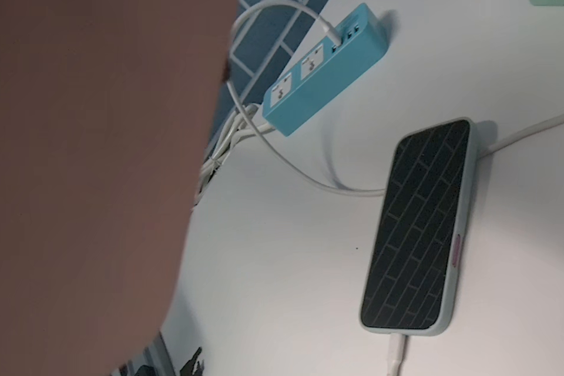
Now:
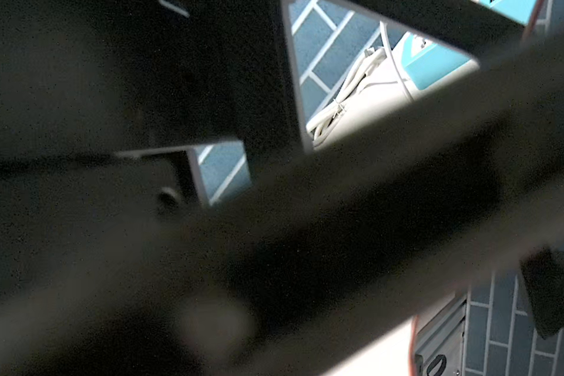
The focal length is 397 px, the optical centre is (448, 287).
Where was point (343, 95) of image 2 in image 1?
[219, 151]
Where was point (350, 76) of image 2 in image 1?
[223, 133]
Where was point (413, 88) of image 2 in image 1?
[280, 135]
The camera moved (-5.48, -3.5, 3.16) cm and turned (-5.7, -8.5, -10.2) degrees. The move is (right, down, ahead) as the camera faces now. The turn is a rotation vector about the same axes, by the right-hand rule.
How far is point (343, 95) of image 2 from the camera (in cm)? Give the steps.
Match in image 1: (219, 151)
Lens distortion: small, but non-square pixels can throw off triangulation
Depth by eye ≈ 53.9 cm
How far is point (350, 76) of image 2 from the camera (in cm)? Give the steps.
Match in image 1: (223, 133)
Lens distortion: small, but non-square pixels can throw off triangulation
Depth by eye ≈ 53.8 cm
